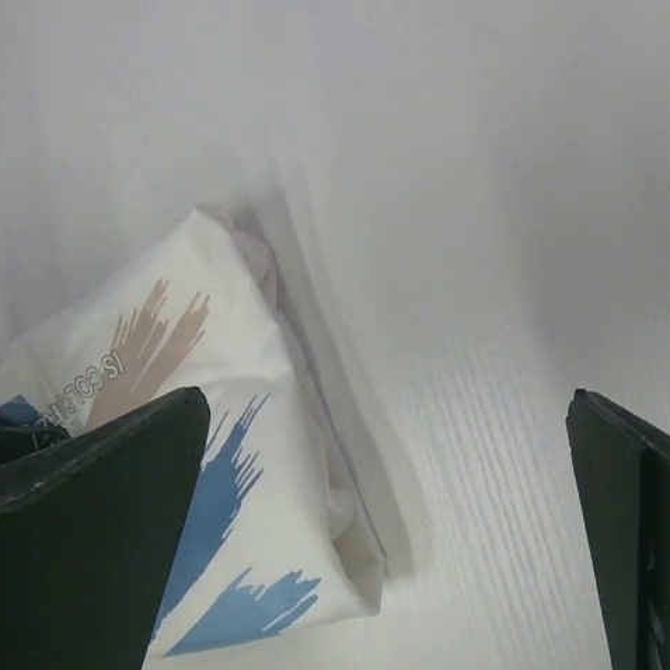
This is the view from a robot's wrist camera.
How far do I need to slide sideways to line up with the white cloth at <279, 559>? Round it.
That's 0.05 m to the left.
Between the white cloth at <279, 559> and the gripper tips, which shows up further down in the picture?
In the picture, the white cloth at <279, 559> appears further down.
